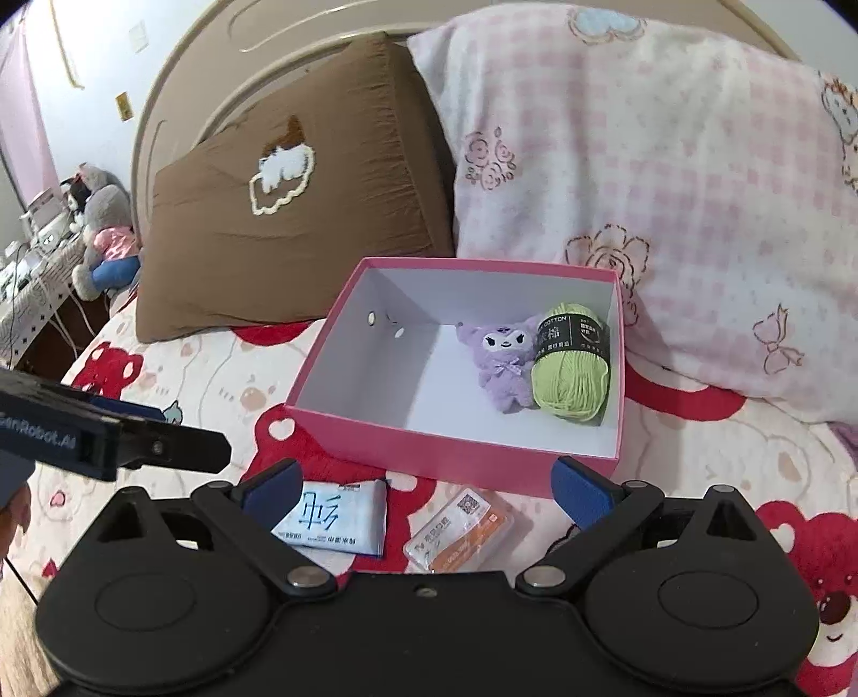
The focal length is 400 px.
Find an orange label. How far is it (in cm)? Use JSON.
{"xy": [460, 527], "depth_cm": 32.9}
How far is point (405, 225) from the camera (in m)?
0.46
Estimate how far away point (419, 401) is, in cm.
44.9
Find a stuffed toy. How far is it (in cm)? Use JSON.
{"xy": [102, 236], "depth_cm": 86.8}
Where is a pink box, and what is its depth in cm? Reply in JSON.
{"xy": [456, 456], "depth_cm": 31.8}
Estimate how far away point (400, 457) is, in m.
0.36
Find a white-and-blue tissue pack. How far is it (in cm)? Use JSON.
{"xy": [337, 517], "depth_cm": 36.7}
